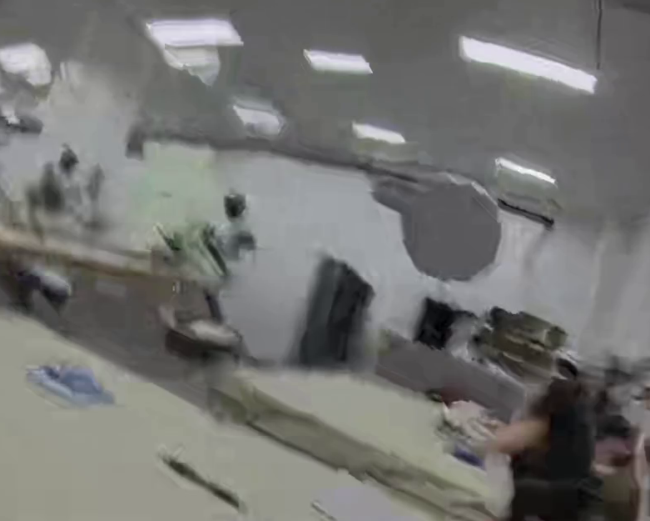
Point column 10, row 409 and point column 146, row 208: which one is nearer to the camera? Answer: Point column 10, row 409, it seems.
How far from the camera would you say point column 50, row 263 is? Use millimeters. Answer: Maybe 1711 mm.
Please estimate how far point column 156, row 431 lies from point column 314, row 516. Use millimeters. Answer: I'd say 291 mm.
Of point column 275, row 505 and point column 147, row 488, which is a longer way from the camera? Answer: I'd go with point column 275, row 505.
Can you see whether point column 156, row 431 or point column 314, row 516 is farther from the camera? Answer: Farther: point column 156, row 431
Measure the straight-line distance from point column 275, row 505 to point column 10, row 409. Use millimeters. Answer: I get 411 mm.
